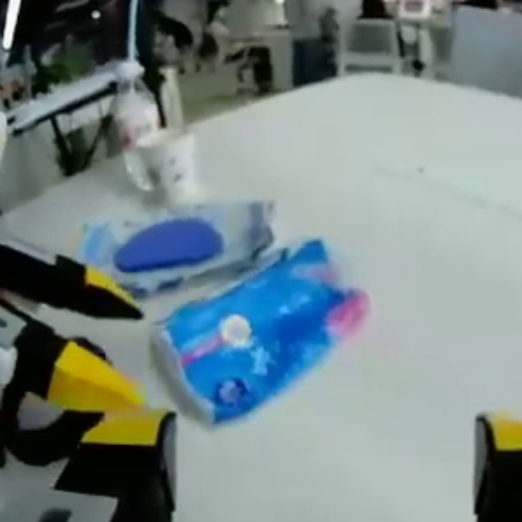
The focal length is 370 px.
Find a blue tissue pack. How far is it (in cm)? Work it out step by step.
Pixel: (234, 348)
Edge pixels: (234, 285), (296, 379)
Apparent size = sqrt((296 - 234)^2 + (379 - 285)^2) = 113 px
Actual size: about 7.3 cm
Distance from the camera = focal length * actual size / apparent size = 370 * 7.3 / 113 = 23.9 cm
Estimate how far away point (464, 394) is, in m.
0.203
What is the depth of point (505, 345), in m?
0.228
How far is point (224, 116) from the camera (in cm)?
74.0
